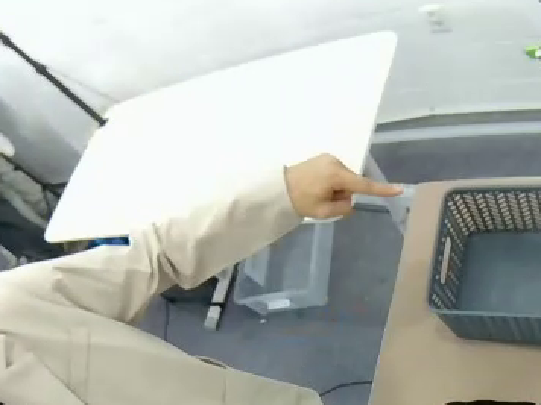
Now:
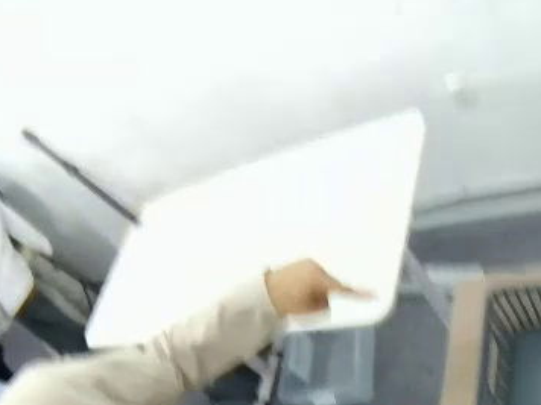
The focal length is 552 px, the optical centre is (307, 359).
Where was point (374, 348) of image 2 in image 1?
[331, 257]
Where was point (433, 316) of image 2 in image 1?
[392, 229]
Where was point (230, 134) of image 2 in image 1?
[201, 39]
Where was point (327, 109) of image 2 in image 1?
[300, 20]
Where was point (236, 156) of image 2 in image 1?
[205, 62]
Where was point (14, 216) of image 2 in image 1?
out of view
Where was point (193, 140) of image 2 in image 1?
[163, 43]
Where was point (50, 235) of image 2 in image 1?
[13, 138]
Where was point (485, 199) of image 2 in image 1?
[451, 119]
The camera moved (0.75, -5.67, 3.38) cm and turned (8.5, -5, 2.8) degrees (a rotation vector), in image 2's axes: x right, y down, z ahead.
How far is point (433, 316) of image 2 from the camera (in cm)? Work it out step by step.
Match in image 1: (392, 229)
Lens distortion: small
With the camera's turn undone = (392, 229) rotated by (-8.5, 5, -2.8) degrees = (435, 307)
Shift in y = 307 − 316 = -9 px, too small to triangulate
Estimated depth ≈ 215.7 cm
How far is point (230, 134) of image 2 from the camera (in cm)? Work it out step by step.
Match in image 1: (201, 39)
Lens distortion: too large to triangulate
Estimated depth ≈ 220.9 cm
